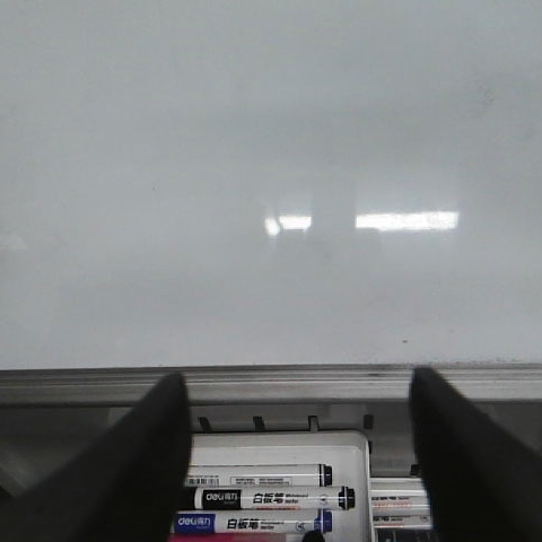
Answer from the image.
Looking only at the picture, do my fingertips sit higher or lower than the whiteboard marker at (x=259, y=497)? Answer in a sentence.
The fingertips are higher in the picture.
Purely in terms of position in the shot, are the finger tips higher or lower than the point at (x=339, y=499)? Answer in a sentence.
In the shot, the finger tips appear higher than the point at (x=339, y=499).
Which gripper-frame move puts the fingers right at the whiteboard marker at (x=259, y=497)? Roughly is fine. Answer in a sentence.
The displacement from the fingertips to the whiteboard marker at (x=259, y=497) in the end-effector frame is 3 cm to the left, 22 cm down and 21 cm forward.
